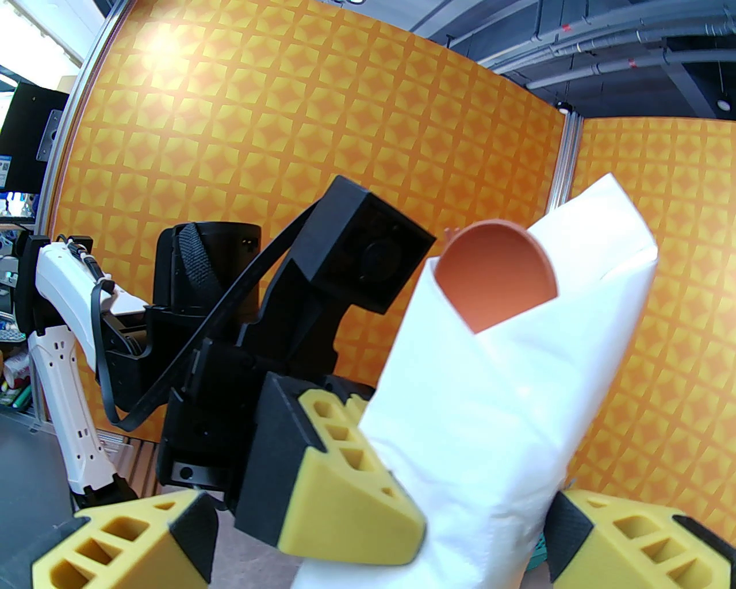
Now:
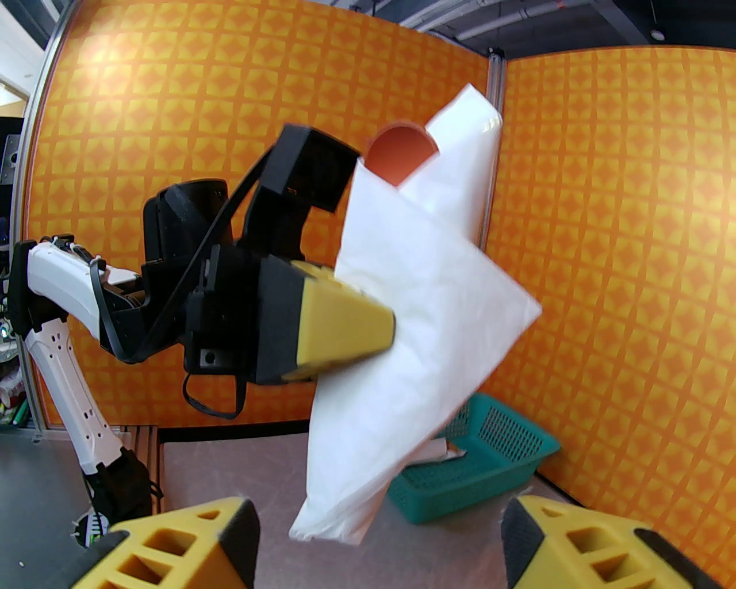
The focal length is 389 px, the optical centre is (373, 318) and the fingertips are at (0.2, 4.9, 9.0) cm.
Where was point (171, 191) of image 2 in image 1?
[187, 230]
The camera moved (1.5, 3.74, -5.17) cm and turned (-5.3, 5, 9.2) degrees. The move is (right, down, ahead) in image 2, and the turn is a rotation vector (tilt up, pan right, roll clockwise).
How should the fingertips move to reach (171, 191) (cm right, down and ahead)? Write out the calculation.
Same point in image 1: (187, 230)
Lens distortion: too large to triangulate
Depth ≈ 23.7 cm
Right of the camera ≈ -14.6 cm
Down from the camera ≈ -9.2 cm
Offset = (right, down, depth) − fingertips = (-14.6, -9.2, 23.7) − (0.2, 4.9, 9.0) = (-14.8, -14.1, 14.7) cm
If I closed now, would that point be between the fingertips? no
